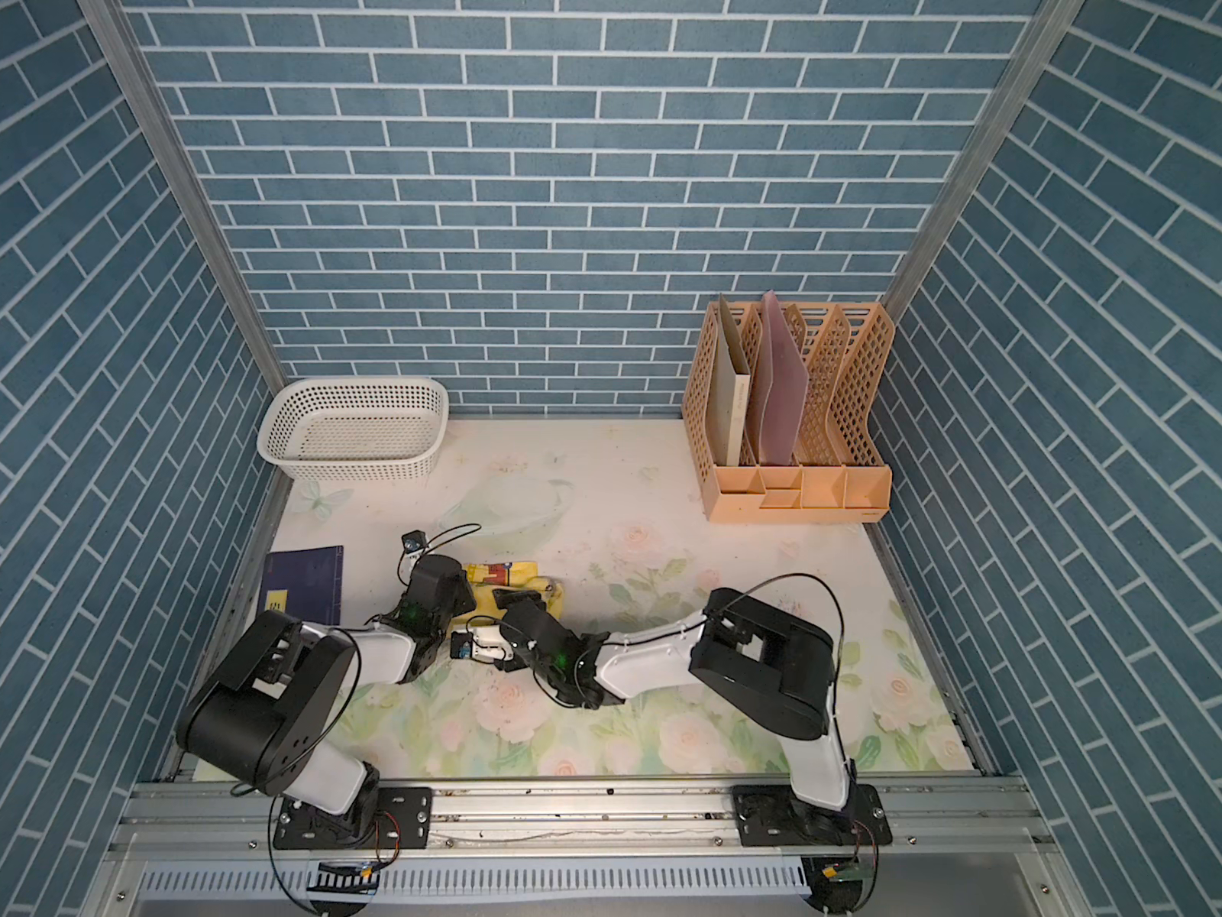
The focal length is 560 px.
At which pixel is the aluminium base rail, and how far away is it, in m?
(469, 818), 0.764 m
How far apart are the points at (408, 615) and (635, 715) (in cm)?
37.6
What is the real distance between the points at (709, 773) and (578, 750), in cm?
18.5
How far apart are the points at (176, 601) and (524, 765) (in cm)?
58.3
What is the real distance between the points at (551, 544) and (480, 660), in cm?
30.6
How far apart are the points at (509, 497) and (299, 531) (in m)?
0.399
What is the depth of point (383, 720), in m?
0.841
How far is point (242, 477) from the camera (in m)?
1.064
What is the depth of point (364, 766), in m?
0.649
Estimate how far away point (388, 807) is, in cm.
75.3
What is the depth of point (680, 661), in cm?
54.3
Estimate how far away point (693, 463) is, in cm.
115.6
